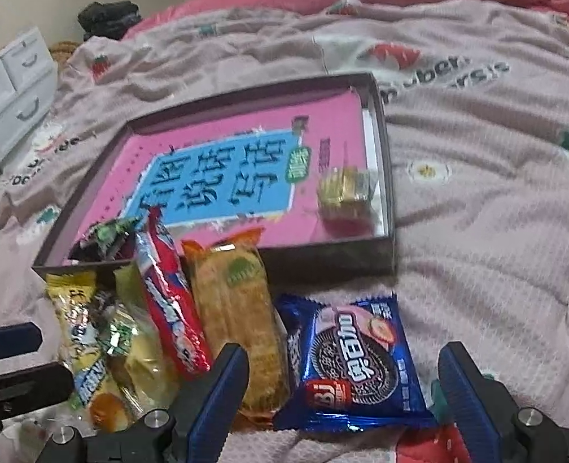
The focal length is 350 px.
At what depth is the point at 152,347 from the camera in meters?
0.163

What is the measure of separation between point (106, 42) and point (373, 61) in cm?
67.4

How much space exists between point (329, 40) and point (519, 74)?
0.237m

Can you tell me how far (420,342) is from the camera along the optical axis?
0.515 ft

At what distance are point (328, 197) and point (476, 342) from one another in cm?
12.4

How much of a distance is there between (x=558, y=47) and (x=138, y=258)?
53.3 centimetres

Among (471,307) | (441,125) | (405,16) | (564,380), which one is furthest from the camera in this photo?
(405,16)

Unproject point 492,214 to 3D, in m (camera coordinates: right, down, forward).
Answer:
(0.130, -0.013, 0.191)

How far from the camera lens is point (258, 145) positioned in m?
0.322

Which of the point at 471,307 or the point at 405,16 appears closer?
the point at 471,307

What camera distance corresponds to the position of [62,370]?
129 millimetres

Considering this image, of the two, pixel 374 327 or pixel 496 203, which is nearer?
pixel 374 327

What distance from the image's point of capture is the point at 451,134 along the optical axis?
264 mm

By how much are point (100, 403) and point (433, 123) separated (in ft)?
1.056

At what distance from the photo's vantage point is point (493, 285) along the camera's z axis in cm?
15.5

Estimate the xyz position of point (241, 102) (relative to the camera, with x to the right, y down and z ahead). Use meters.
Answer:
(-0.052, -0.144, 0.371)

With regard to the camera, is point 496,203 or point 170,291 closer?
point 170,291

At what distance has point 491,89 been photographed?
10.63 inches

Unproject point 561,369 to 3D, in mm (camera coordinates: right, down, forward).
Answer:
(123, 61, 110)

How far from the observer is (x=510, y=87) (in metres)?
0.259

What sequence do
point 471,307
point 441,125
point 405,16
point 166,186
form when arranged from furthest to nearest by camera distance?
1. point 405,16
2. point 166,186
3. point 441,125
4. point 471,307

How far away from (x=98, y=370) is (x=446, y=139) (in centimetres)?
30.2

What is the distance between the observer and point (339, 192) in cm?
21.6
